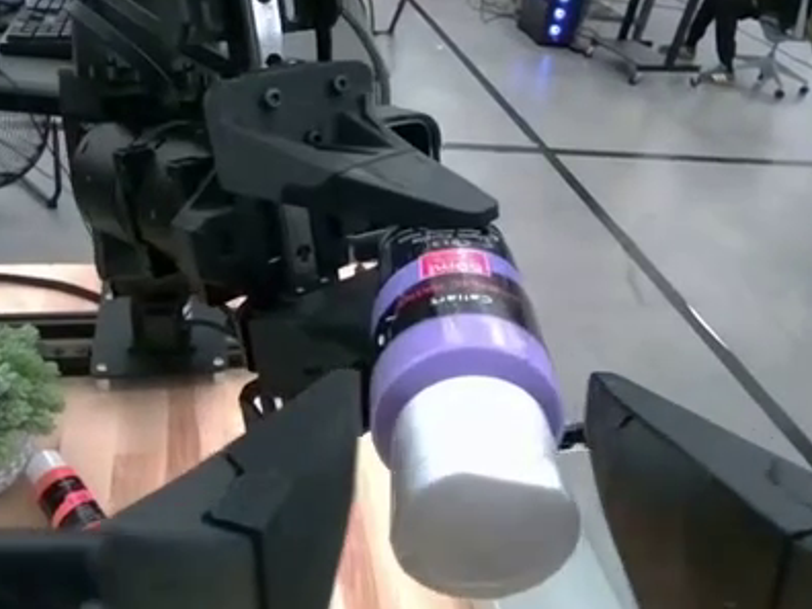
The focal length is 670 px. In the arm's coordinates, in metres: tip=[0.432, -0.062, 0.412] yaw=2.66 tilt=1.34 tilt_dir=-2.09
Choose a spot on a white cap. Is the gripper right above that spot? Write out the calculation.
White cap: at (472, 497)
Going straight down, the gripper lands at: (476, 395)
Gap right in the picture ≈ -0.003 m
Gap up in the picture ≈ -0.023 m
Picture right, in the arm's axes = (cos(yaw), sin(yaw)) = (cos(2.66), sin(2.66)) = (-0.886, 0.463)
Picture up, in the arm's axes = (-sin(yaw), cos(yaw)) = (-0.463, -0.886)
Move = gap right × picture right + gap up × picture up = -0.003 × (-0.886, 0.463) + (-0.023) × (-0.463, -0.886) = (0.013, 0.019) m
New position = tip + move = (0.432, -0.062) + (0.013, 0.019) = (0.445, -0.043) m
Length of the move = √(0.013² + 0.019²) = 0.023 m
Lined up (within 0.02 m)? 0.023 ≥ 0.02, so no
